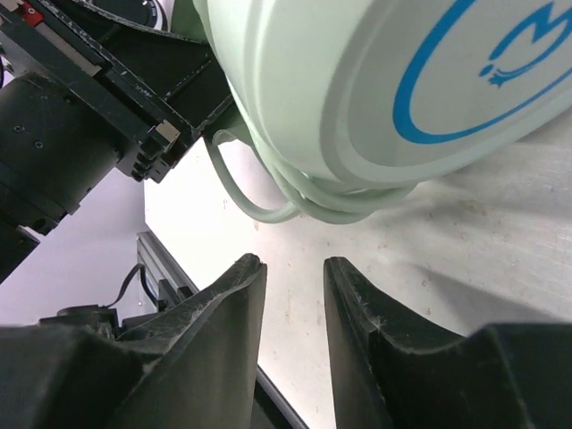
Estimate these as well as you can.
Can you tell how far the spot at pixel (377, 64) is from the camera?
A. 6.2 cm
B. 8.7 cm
A.
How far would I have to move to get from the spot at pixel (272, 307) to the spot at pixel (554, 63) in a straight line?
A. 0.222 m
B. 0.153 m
A.
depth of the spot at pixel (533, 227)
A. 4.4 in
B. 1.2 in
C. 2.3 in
A.
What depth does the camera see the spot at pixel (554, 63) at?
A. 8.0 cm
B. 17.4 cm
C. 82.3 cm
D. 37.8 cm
A.
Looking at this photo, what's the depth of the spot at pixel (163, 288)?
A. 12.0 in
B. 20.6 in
B.
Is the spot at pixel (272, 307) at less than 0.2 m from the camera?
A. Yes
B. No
B.
